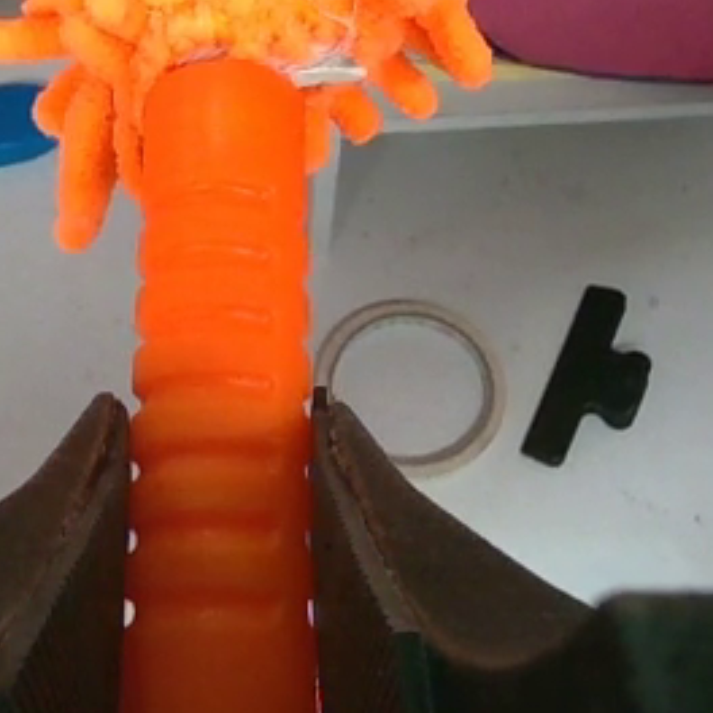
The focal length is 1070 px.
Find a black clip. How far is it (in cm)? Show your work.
Location: (584, 376)
Edge pixels: (555, 366), (640, 401)
Span in pixels = √((640 − 555)² + (401 − 366)²) = 92 px
Physical span ≈ 4.3 cm
Distance = focal length × physical span ÷ span in pixels = 1070 × 4.3 ÷ 92 = 50.0 cm
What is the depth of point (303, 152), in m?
0.156
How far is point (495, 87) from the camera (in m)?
0.452
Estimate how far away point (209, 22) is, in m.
0.149
